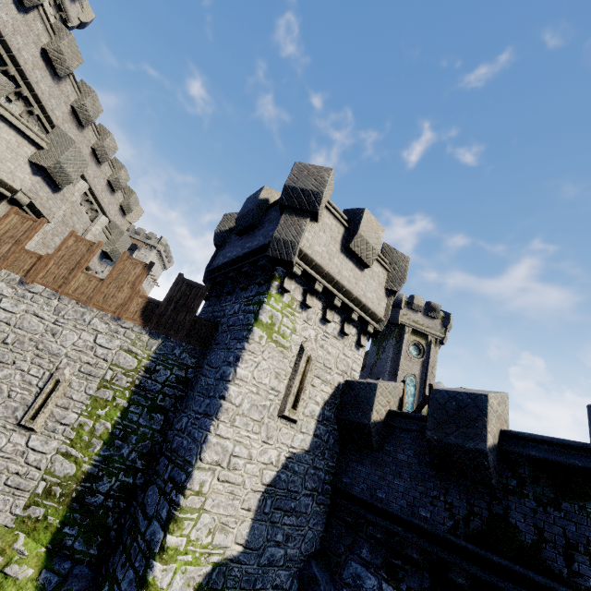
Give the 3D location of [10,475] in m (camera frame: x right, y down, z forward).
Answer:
(-7.31, 4.61, 7.58)

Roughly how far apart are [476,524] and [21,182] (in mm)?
18964

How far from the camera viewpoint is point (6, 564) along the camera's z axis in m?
6.84

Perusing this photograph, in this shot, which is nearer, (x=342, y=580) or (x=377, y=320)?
(x=342, y=580)

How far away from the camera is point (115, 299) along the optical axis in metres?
9.73

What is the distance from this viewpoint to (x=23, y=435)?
26.0 feet

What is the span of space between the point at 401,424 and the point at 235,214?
1097 cm

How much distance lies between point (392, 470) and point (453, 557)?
2089 millimetres

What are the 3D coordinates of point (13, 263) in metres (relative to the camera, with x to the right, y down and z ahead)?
(-9.04, -1.02, 9.47)

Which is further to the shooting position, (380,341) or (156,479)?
(380,341)

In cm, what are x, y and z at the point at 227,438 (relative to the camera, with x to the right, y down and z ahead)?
(-168, 353, 732)

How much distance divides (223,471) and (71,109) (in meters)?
21.9

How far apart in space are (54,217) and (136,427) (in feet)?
38.5

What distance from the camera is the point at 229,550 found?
6.98m

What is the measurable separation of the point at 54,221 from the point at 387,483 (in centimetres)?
1768

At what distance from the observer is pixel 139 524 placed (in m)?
7.12

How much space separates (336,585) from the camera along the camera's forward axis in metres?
8.16

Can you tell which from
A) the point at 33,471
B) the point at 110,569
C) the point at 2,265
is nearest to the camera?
the point at 110,569

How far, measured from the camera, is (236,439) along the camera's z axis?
7.48m

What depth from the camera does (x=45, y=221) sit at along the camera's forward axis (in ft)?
33.5

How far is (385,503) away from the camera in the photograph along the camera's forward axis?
7906mm

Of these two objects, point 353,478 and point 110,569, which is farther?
point 353,478

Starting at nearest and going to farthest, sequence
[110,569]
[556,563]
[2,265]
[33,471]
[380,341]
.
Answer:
[556,563] < [110,569] < [33,471] < [2,265] < [380,341]
